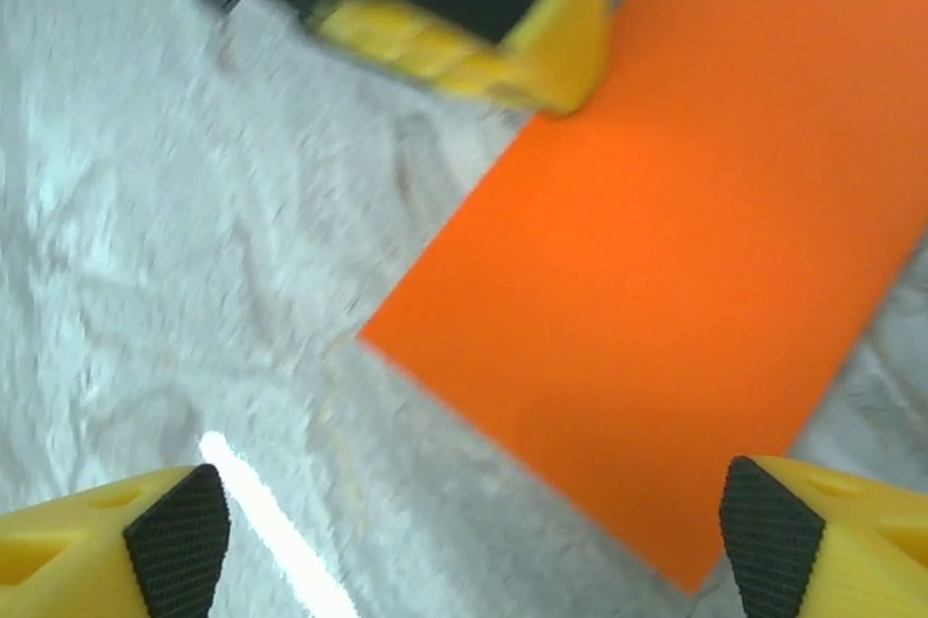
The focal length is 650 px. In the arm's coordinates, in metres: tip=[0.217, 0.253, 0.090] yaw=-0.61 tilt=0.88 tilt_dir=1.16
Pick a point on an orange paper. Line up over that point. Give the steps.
Orange paper: at (642, 304)
Going straight down, the gripper lands at: (544, 508)
Gap right in the image ≈ 0.029 m
Gap up in the image ≈ 0.047 m
Image right, in the arm's axes = (cos(yaw), sin(yaw)) = (cos(-0.61), sin(-0.61)) = (0.820, -0.573)
Image up, in the arm's axes = (-sin(yaw), cos(yaw)) = (0.573, 0.820)
Move = gap right * image right + gap up * image up = 0.029 * (0.820, -0.573) + 0.047 * (0.573, 0.820) = (0.051, 0.022) m
New position = tip + move = (0.217, 0.253) + (0.051, 0.022) = (0.268, 0.275) m
Length of the move = sqrt(0.051^2 + 0.022^2) = 0.056 m
Lined up before moving (within 0.02 m)? 0.056 >= 0.02, so no
